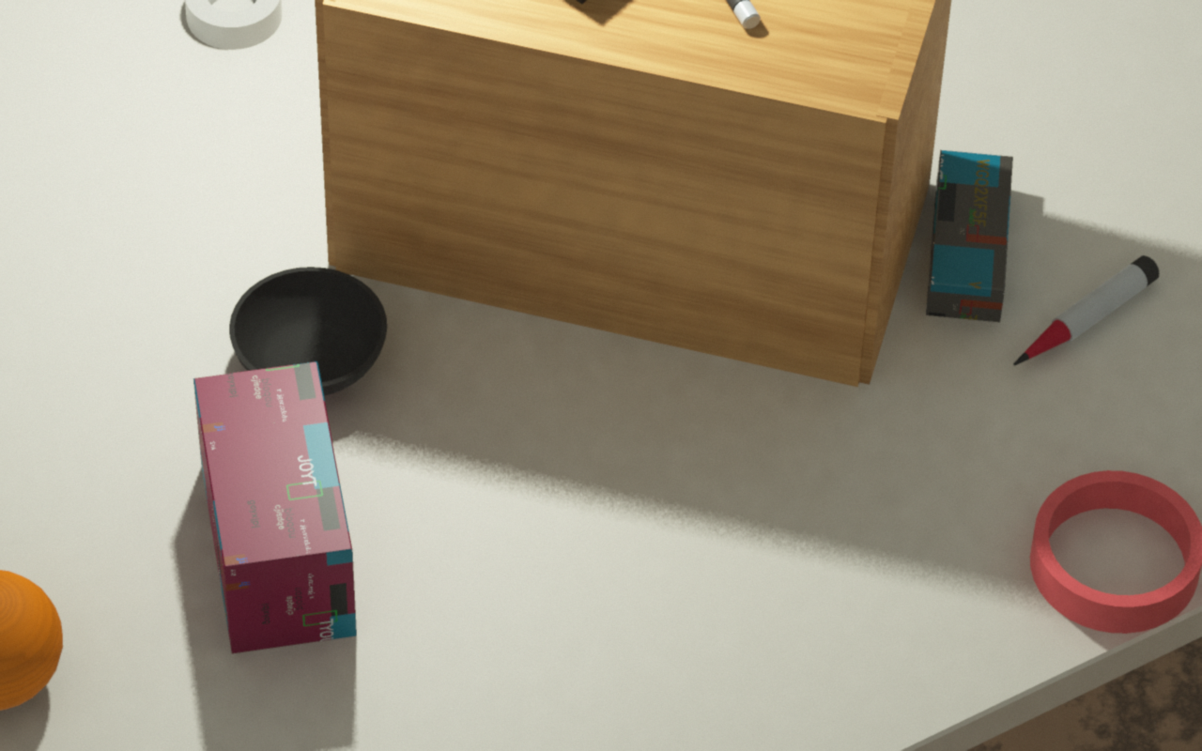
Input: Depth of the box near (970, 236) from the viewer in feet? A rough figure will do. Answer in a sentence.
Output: The distance from the camera to the box near (970, 236) is 8 feet.
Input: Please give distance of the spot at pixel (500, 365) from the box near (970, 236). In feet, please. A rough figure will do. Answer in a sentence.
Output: The estimated distance from the box near (970, 236) to the spot at pixel (500, 365) is 1 foot.
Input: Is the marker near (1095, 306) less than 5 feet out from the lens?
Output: No
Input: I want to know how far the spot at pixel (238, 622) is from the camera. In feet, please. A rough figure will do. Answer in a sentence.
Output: The distance between the lens and the spot at pixel (238, 622) is 7 feet.
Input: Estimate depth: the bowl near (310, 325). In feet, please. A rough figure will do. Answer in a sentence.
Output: From where the picture was taken, the bowl near (310, 325) is about 8 feet away.
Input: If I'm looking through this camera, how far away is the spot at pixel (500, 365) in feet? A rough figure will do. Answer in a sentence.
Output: The z-distance from the camera to the spot at pixel (500, 365) is 8 feet.
